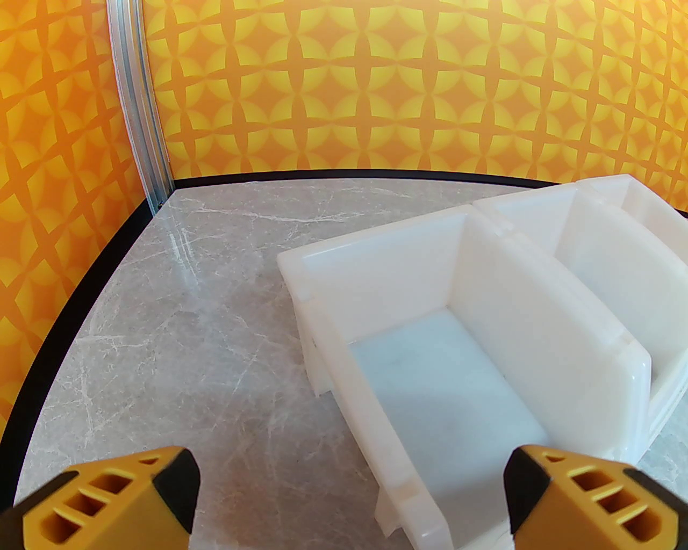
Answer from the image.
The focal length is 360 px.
**Question:** Is the surface at x=270, y=219 more than 71 centimetres from where the picture was taken? (yes/no)
**Answer:** no

**Question:** Is the surface at x=622, y=450 more than 5 centimetres from where the picture was taken? (yes/no)
**Answer:** yes

**Question:** Is the surface at x=111, y=216 more than 20 centimetres from where the picture was taken? (yes/no)
**Answer:** yes

**Question:** Is the surface at x=245, y=126 more than 70 centimetres from where the picture was taken? (yes/no)
**Answer:** no

**Question:** Is the surface at x=492, y=397 more than 43 centimetres from where the picture was taken? (yes/no)
**Answer:** no

**Question:** Is the surface at x=620, y=147 more than 80 centimetres from where the picture was taken? (yes/no)
**Answer:** no

**Question:** i need the depth for the surface at x=503, y=528
Answer in cm.
**Answer:** ~13.6 centimetres

**Question:** How far are the surface at x=111, y=216 and the surface at x=622, y=450 from each other, in cm?
**Answer:** ~50.5 centimetres

